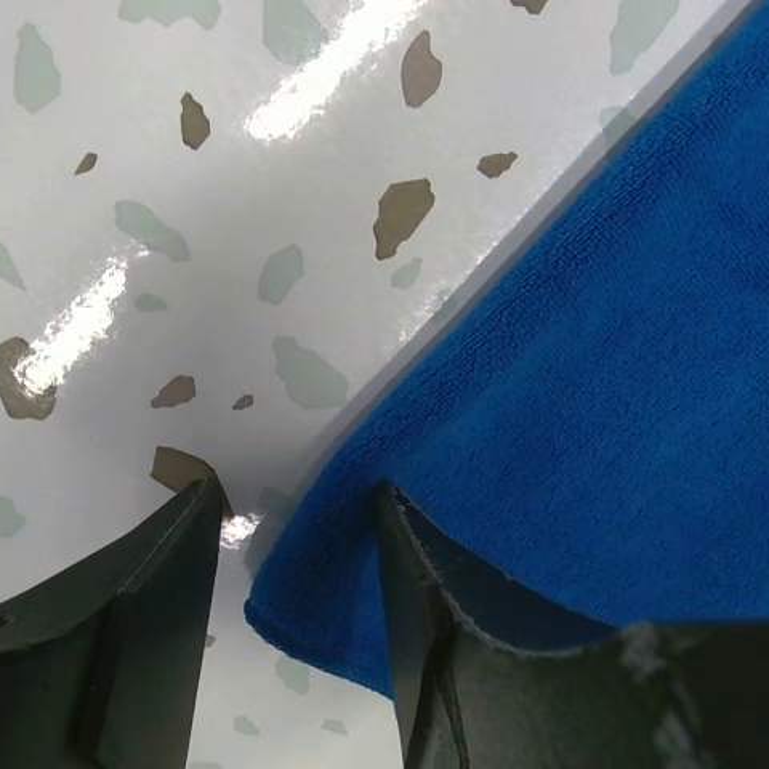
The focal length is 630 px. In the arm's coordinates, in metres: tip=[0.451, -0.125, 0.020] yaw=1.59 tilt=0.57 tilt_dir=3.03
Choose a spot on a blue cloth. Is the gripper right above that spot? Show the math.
Blue cloth: at (617, 431)
Where the gripper would land: (295, 483)
Offset right in the picture ≈ 0.081 m
Offset up in the picture ≈ 0.011 m
Picture right, in the arm's axes = (cos(yaw), sin(yaw)) = (cos(1.59), sin(1.59)) = (-0.019, 1.000)
Picture up, in the arm's axes = (-sin(yaw), cos(yaw)) = (-1.000, -0.019)
Move = offset right · picture right + offset up · picture up = 0.081 · (-0.019, 1.000) + 0.011 · (-1.000, -0.019) = (-0.013, 0.081) m
Goal = tip + move = (0.451, -0.125) + (-0.013, 0.081) = (0.438, -0.044) m
Distance to move = √((-0.013)² + 0.081²) = 0.082 m
Lined up (within 0.02 m)? 0.082 ≥ 0.02, so no
